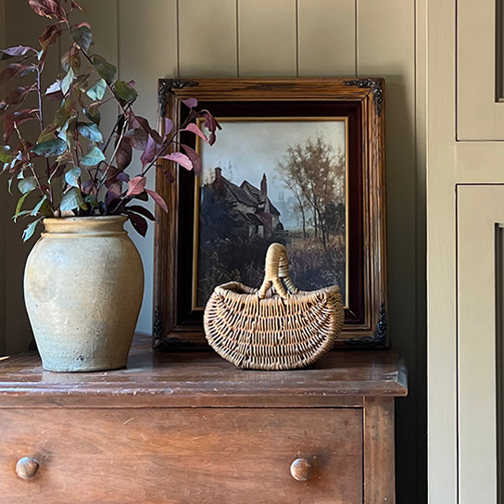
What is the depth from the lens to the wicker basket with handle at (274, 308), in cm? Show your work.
Edge pixels: (204, 308), (344, 308)
True size across the line of sight ≈ 23.4 cm
Size in pixels = 344 - 204 = 140 px
Focal length ≈ 1020 px
Distance = focal length × true size / size in pixels = 1020 × 23.4 / 140 = 170.5 cm
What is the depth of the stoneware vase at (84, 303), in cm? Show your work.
Edge pixels: (83, 216), (83, 372)
True size across the line of sight ≈ 25.6 cm
Size in pixels = 372 - 216 = 156 px
Distance = focal length × true size / size in pixels = 1020 × 25.6 / 156 = 167.4 cm
